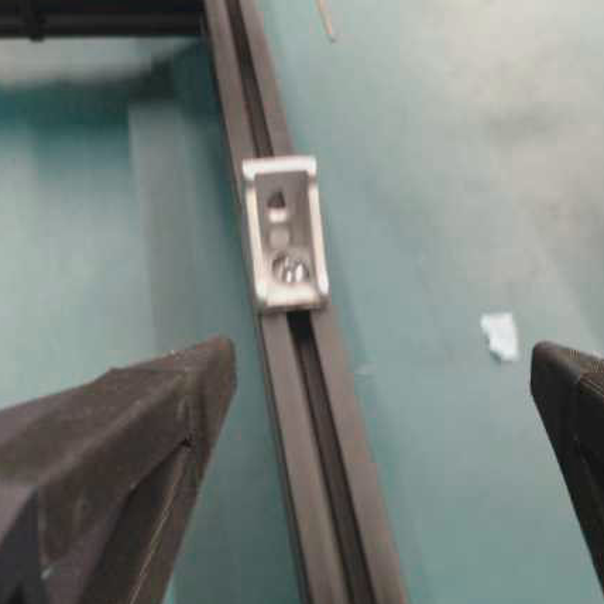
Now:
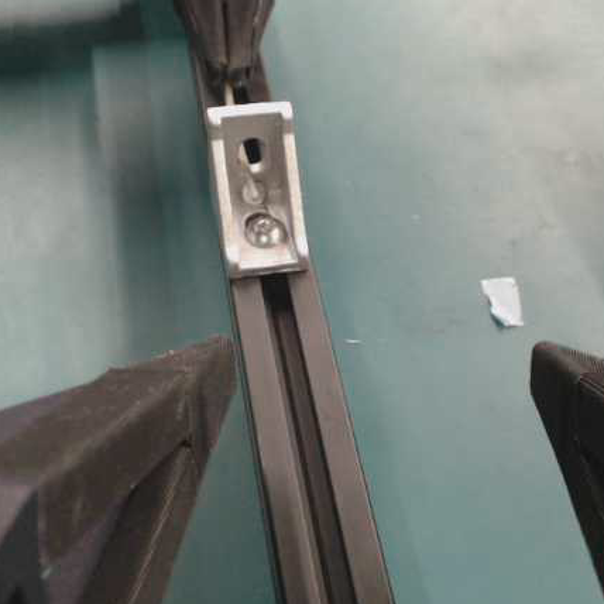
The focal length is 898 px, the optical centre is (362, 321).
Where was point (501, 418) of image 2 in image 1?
[499, 442]
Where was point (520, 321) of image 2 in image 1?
[515, 355]
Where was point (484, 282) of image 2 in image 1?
[484, 318]
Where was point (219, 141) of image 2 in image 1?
[252, 193]
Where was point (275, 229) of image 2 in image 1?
[299, 270]
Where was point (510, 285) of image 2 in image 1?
[507, 321]
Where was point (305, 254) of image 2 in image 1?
[325, 292]
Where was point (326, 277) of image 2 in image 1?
[341, 314]
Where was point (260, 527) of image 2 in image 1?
[282, 534]
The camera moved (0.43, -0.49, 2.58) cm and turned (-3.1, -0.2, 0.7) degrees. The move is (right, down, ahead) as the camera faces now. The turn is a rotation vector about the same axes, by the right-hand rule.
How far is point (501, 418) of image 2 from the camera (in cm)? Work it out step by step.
In image 1: (499, 442)
Lens distortion: small
With the camera's turn undone = (499, 442) rotated by (3.1, 0.2, -0.7) degrees = (503, 391)
Disparity in y = 391 − 418 = -27 px
Pixels from centre = 391 − 321 = 70 px
Depth = (focal length × move down − pixels from centre × move ahead) ÷ disparity = (898 × (-0.49) − 70 × 2.58) ÷ (-27) = (-440.02 − 180.6) ÷ (-27) = -620.62 ÷ (-27) = 23.0 cm
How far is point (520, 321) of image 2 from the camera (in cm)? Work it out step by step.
In image 1: (515, 355)
Lens distortion: small
With the camera's turn undone = (515, 355) rotated by (3.1, 0.2, -0.7) degrees = (518, 305)
Disparity in y = 305 − 321 = -16 px
Pixels from centre = 305 − 321 = -16 px
Depth = (focal length × move down − pixels from centre × move ahead) ÷ disparity = (898 × (-0.49) − (-16) × 2.58) ÷ (-16) = (-440.02 − (-41.28)) ÷ (-16) = -398.74 ÷ (-16) = 24.9 cm
